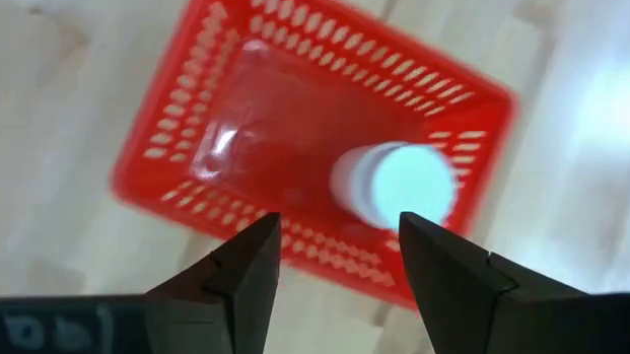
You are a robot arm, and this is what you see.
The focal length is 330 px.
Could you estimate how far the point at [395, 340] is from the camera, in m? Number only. 0.210
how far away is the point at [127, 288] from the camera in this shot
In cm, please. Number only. 18.4
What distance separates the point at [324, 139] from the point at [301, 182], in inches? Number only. 1.1
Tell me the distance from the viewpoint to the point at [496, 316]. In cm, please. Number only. 6.1
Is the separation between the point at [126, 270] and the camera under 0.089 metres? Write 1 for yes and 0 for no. 0
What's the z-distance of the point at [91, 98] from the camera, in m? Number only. 0.176
